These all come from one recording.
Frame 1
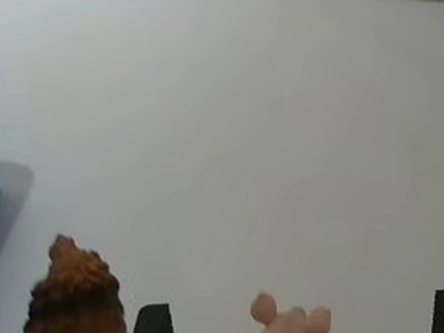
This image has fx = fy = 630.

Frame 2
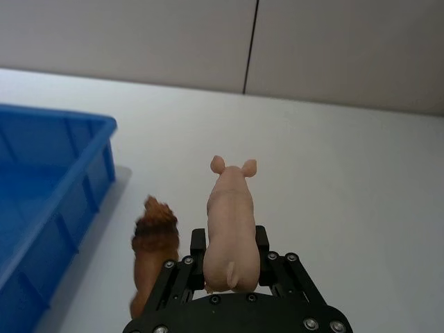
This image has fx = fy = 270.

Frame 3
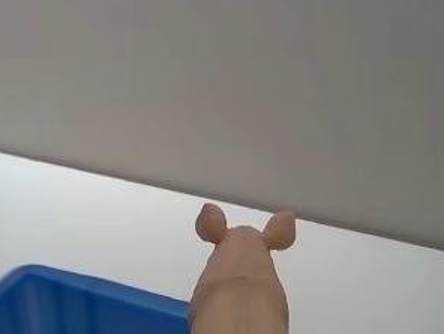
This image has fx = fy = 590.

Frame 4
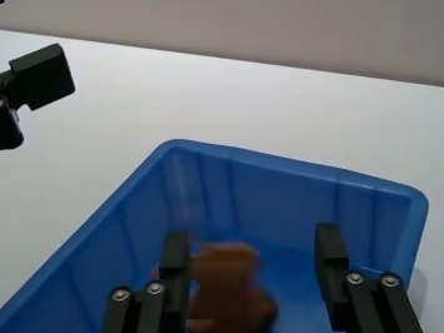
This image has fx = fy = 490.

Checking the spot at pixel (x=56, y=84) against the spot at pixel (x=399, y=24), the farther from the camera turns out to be the spot at pixel (x=399, y=24).
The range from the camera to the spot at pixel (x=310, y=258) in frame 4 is 34cm.
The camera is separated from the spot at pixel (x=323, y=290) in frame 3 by 47cm.
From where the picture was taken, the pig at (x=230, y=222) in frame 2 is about 15cm away.
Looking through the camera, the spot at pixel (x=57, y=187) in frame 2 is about 20cm away.
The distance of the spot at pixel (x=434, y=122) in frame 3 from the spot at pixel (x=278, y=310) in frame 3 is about 39cm.
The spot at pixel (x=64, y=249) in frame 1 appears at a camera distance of 23cm.
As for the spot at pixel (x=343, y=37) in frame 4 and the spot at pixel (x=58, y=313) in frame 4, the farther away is the spot at pixel (x=343, y=37) in frame 4.
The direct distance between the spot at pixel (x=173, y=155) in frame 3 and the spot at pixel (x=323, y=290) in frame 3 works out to 22cm.
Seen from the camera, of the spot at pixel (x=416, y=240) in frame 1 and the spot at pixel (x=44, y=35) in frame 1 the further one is the spot at pixel (x=44, y=35) in frame 1.
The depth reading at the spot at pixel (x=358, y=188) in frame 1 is 36cm.
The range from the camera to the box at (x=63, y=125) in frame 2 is 28cm.
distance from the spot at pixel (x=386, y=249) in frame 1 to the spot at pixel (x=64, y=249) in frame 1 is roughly 17cm
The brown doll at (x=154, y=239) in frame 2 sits 19cm from the camera.
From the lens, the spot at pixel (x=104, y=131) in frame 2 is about 26cm away.
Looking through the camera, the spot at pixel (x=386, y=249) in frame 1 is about 32cm away.
